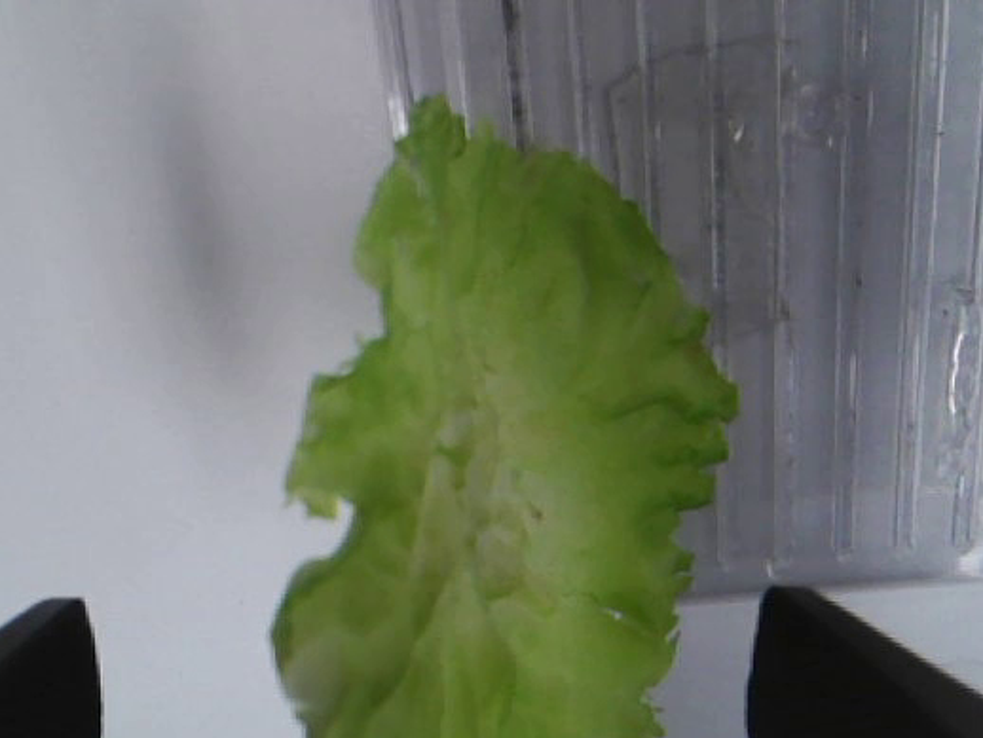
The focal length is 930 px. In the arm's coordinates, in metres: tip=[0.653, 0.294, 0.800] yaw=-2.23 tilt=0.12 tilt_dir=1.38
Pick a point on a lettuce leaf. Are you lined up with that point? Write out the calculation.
Lettuce leaf: at (520, 441)
Spot straight below the gripper: (420, 659)
Gap right in the image ≈ 0.012 m
Gap up in the image ≈ 0.013 m
Image right, in the arm's axes = (cos(yaw), sin(yaw)) = (cos(-2.23), sin(-2.23)) = (-0.612, -0.790)
Image up, in the arm's axes = (-sin(yaw), cos(yaw)) = (0.790, -0.612)
Move = gap right × image right + gap up × image up = 0.012 × (-0.612, -0.790) + 0.013 × (0.790, -0.612) = (0.003, -0.017) m
Goal = tip + move = (0.653, 0.294) + (0.003, -0.017) = (0.656, 0.277) m
Distance to move = √(0.003² + (-0.017)²) = 0.017 m
Lined up (within 0.02 m)? 0.017 < 0.02, so yes
